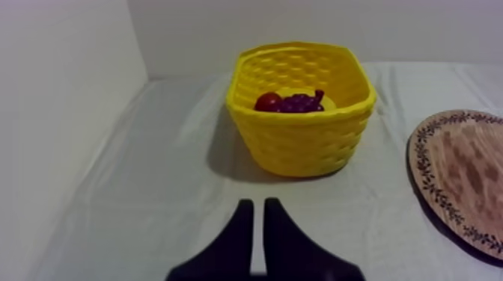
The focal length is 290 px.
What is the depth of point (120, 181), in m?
0.43
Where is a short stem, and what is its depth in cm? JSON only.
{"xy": [320, 94], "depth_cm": 46.5}
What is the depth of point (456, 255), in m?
0.25
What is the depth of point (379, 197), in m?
0.34
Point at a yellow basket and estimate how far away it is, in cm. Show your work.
Position in the image: (299, 146)
Opposite edges: (226, 103), (369, 115)
Size in the image = sqrt((369 - 226)**2 + (115 - 103)**2) = 144 px
Actual size ~ 17.6 cm
Depth = focal length * actual size / size in the image = 290 * 17.6 / 144 = 35.4 cm
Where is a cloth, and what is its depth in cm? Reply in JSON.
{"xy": [150, 187], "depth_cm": 41.9}
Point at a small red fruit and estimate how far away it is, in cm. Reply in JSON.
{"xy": [267, 102], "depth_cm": 47.2}
